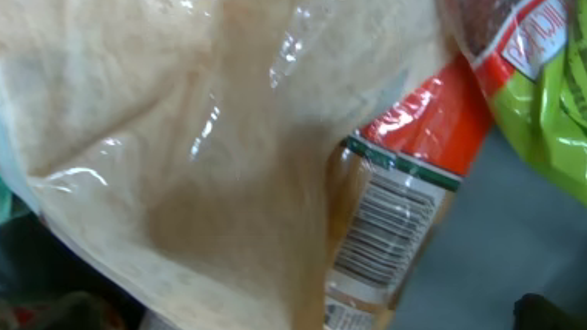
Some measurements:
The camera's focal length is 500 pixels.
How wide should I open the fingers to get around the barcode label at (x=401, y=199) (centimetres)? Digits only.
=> 2.4
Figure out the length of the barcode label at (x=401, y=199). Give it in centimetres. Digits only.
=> 4.4
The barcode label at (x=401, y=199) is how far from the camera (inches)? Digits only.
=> 6.4
